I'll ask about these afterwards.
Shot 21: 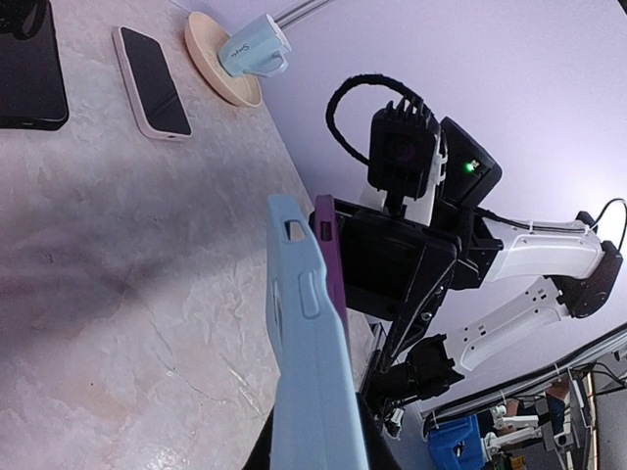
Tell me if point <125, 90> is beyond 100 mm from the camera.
Yes

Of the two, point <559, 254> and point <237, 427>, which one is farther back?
Point <559, 254>

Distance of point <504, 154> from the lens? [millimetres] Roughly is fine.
633 mm

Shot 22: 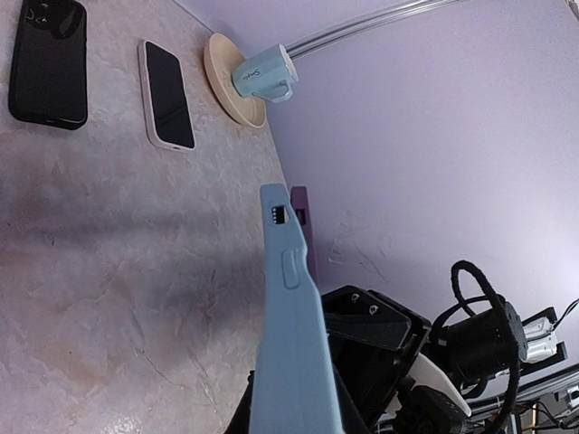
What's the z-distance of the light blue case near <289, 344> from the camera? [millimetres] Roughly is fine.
54 mm

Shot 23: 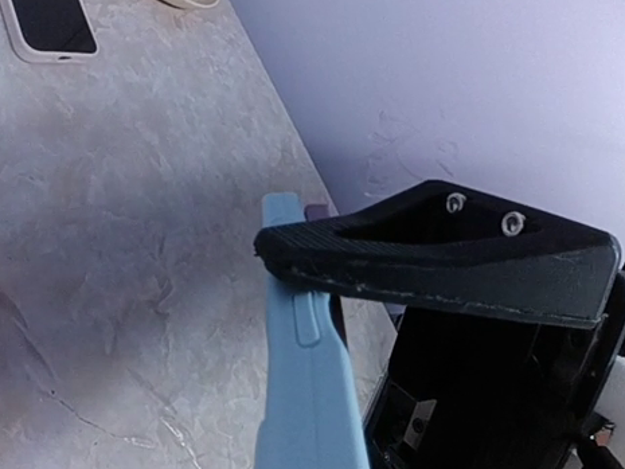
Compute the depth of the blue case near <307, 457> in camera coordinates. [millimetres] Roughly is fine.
49 mm

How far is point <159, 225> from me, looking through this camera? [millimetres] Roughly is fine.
329 mm

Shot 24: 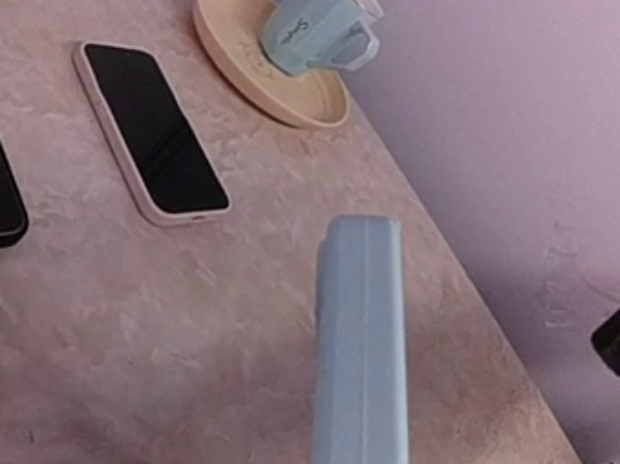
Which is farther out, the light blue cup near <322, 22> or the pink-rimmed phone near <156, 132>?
The light blue cup

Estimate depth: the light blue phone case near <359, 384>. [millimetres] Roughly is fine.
82 mm

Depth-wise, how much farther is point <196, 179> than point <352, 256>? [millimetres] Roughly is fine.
331 mm

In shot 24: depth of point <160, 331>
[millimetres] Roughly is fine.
346 mm

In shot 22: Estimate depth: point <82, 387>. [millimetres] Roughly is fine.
166 mm

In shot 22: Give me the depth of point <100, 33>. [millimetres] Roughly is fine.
268 mm

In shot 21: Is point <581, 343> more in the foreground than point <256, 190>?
No

